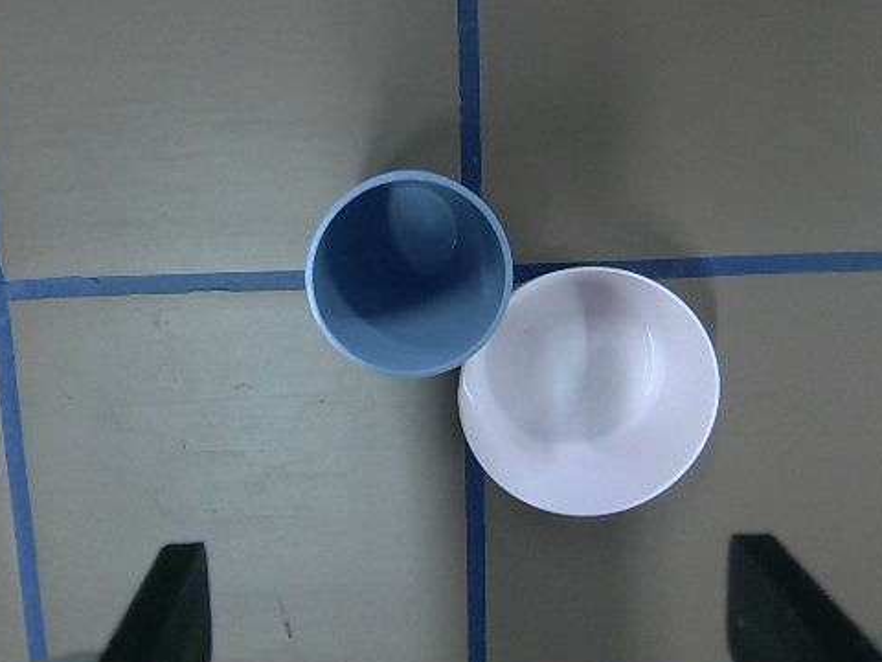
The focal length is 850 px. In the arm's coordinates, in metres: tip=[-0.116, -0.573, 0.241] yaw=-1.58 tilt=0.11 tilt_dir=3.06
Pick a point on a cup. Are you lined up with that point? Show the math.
Cup: at (410, 267)
Going straight down, the gripper lands at: (427, 267)
Error right in the image ≈ -0.008 m
Error up in the image ≈ 0.000 m
Image right, in the arm's axes = (cos(yaw), sin(yaw)) = (cos(-1.58), sin(-1.58)) = (-0.009, -1.000)
Image up, in the arm's axes = (-sin(yaw), cos(yaw)) = (1.000, -0.009)
Move = error right * image right + error up * image up = -0.008 * (-0.009, -1.000) + 0.000 * (1.000, -0.009) = (0.000, 0.008) m
Target = tip + move = (-0.116, -0.573) + (0.000, 0.008) = (-0.116, -0.565) m
Length of the move = sqrt(0.000^2 + 0.008^2) = 0.008 m
Lined up (within 0.02 m)? 0.008 < 0.02, so yes
